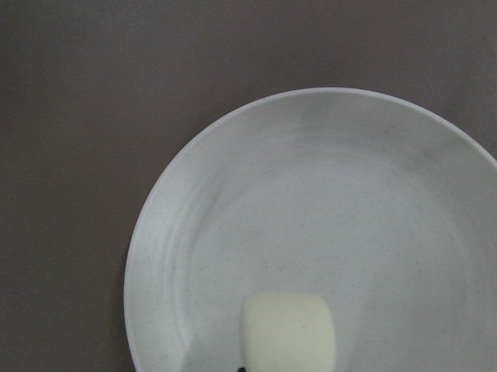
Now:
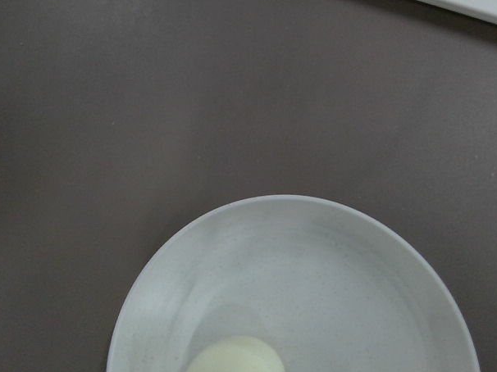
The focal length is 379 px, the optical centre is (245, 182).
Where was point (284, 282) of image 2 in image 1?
[323, 191]
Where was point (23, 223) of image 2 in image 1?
[30, 130]
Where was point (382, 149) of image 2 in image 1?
[438, 49]
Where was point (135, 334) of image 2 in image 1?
[155, 240]
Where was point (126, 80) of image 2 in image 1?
out of view
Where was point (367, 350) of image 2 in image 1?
[416, 264]
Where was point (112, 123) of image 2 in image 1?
[129, 23]
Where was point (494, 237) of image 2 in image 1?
out of view
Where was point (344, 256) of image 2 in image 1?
[393, 162]
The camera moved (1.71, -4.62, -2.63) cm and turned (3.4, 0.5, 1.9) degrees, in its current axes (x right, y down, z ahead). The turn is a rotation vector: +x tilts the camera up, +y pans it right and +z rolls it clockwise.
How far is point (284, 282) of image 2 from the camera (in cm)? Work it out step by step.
Match in image 1: (323, 191)
Lens distortion: small
Corrected for the turn = (323, 191) rotated by (-3.4, -0.5, -1.9) degrees = (320, 211)
Parallax in y = 211 − 282 = -71 px
Pixels from centre = 211 − 182 = 29 px
Depth = (focal length × move down − pixels from centre × move ahead) / parallax = (379 × (-4.62) − 29 × (-2.63)) / (-71) = (-1750.98 − (-76.27)) / (-71) = -1674.71 / (-71) = 23.6 cm
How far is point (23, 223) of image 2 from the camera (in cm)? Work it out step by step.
Match in image 1: (30, 130)
Lens distortion: small
Corrected for the turn = (30, 130) rotated by (-3.4, -0.5, -1.9) degrees = (26, 160)
Parallax in y = 160 − 223 = -63 px
Pixels from centre = 160 − 182 = -22 px
Depth = (focal length × move down − pixels from centre × move ahead) / parallax = (379 × (-4.62) − (-22) × (-2.63)) / (-63) = (-1750.98 − 57.86) / (-63) = -1808.84 / (-63) = 28.7 cm
